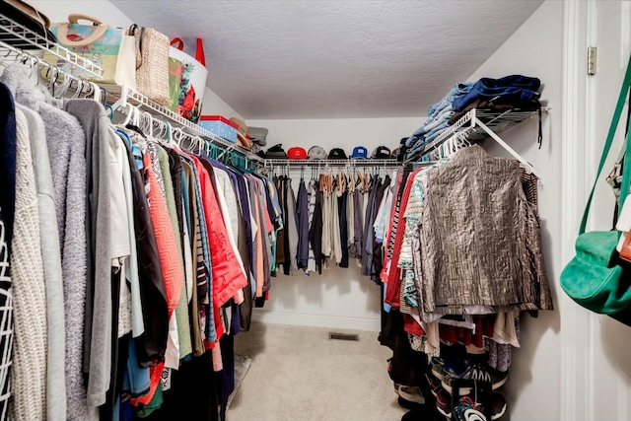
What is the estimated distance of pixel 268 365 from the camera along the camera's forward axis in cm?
203

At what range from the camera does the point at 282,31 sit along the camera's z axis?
1405 mm

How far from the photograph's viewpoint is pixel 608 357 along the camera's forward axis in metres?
0.85

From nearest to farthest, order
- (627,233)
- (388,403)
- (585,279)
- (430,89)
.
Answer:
(627,233) → (585,279) → (388,403) → (430,89)

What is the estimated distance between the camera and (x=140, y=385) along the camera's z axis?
697 millimetres

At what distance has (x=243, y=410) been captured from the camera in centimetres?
158

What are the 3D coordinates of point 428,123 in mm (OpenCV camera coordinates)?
(798, -614, 1754)

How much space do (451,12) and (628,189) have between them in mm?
1137

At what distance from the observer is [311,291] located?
281 cm

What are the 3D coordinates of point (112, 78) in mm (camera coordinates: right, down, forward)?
(-779, -508, 953)

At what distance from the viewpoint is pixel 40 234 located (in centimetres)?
48

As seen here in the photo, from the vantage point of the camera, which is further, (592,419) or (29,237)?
(592,419)

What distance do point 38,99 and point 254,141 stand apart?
200 cm

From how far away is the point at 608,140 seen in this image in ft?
2.25

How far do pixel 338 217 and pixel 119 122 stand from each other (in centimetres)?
173

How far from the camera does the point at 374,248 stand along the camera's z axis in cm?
208

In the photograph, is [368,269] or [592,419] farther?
[368,269]

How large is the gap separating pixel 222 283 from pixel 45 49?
0.88m

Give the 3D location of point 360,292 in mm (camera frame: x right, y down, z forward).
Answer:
(495, 903, 2736)

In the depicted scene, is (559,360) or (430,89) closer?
(559,360)

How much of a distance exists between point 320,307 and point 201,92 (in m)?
2.34

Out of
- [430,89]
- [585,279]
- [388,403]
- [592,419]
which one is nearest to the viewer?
[585,279]

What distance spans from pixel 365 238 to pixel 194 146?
1.53 metres
